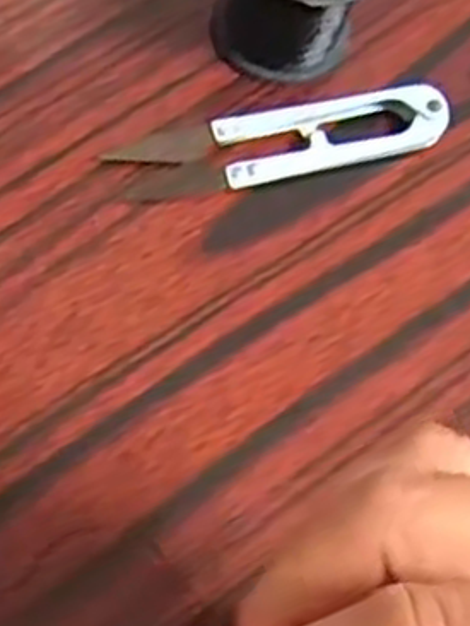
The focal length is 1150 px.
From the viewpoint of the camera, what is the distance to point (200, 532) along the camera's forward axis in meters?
0.297

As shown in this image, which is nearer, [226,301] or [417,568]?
[417,568]

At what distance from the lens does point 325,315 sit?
33.3 cm

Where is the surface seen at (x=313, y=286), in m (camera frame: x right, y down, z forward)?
(0.022, -0.008, 0.336)

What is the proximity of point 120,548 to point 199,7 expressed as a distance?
17.4 cm

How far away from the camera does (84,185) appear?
335mm

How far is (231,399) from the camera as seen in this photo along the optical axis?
0.319m

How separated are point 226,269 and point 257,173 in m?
0.031

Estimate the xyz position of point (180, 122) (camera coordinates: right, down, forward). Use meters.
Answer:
(-0.017, -0.057, 0.348)

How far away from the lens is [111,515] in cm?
29.8

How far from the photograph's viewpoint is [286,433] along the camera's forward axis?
1.044 feet

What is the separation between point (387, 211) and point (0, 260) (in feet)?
0.376

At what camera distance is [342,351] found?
0.329 meters

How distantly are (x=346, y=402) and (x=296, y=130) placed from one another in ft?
0.278

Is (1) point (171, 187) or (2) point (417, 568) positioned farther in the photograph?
(1) point (171, 187)

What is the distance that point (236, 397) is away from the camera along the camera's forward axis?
12.58 inches

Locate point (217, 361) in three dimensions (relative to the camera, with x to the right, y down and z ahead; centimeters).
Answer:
(-0.5, 1.4, 32.4)

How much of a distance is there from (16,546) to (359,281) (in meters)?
0.124

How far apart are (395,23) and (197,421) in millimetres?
150

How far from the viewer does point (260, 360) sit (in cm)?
32.6
